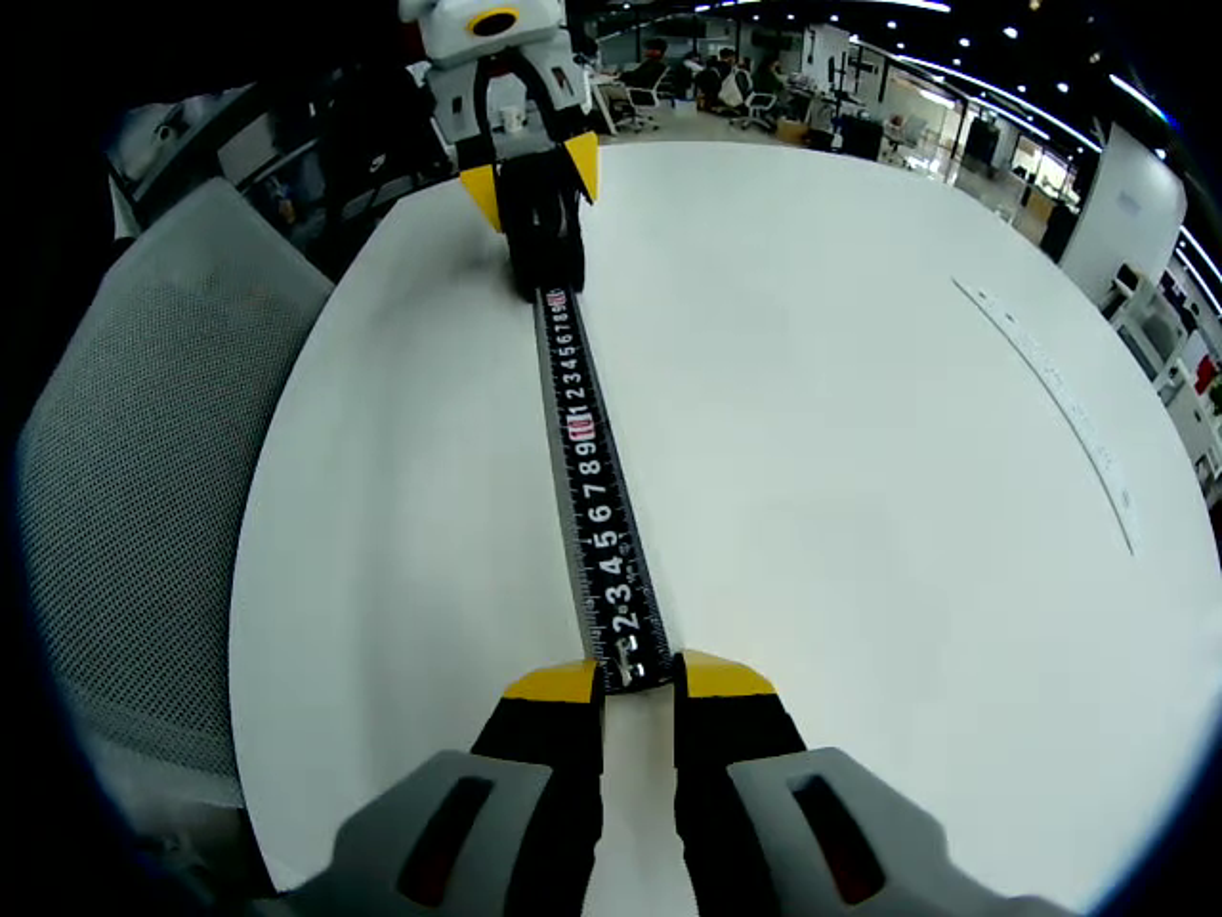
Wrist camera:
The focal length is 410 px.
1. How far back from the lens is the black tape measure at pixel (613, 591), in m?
0.125m.
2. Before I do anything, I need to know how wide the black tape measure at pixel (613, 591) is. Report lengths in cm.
It measures about 2.5cm.
